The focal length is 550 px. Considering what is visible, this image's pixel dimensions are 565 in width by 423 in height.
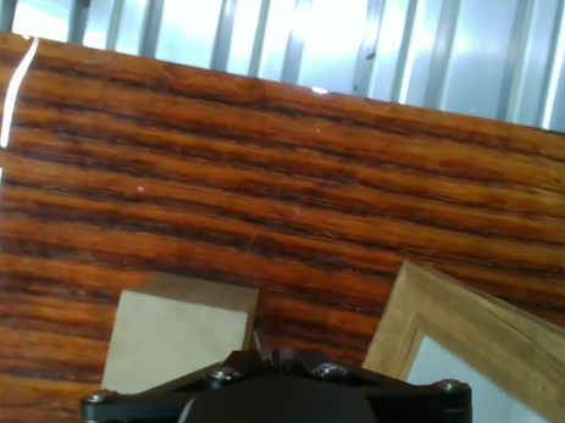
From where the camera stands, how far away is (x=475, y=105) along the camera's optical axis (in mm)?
300

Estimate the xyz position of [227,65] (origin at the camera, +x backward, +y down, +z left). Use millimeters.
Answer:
(-301, -80, 30)

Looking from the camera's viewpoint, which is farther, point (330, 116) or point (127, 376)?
point (330, 116)

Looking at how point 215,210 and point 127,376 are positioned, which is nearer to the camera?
point 127,376

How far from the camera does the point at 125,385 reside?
243 millimetres

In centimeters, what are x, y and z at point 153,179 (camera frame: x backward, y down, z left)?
(-30.2, -1.7, 7.1)

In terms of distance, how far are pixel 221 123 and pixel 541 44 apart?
0.588ft

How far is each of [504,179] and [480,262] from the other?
0.047 meters

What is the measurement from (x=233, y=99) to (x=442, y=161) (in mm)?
119

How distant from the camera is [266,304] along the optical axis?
0.303 m

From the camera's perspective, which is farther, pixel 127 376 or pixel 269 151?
pixel 269 151

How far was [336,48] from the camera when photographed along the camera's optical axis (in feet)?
0.986

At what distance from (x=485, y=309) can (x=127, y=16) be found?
0.768 ft

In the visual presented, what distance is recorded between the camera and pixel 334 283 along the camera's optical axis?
30.2 cm

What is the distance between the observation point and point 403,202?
0.300m

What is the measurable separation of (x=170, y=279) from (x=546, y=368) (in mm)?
178

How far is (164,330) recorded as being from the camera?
243mm

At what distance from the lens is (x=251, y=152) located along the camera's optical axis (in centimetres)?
30.1

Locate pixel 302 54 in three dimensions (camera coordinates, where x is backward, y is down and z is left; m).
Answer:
(-0.301, -0.086, -0.011)

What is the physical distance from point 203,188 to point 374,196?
94 mm

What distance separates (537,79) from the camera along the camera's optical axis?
0.982 feet
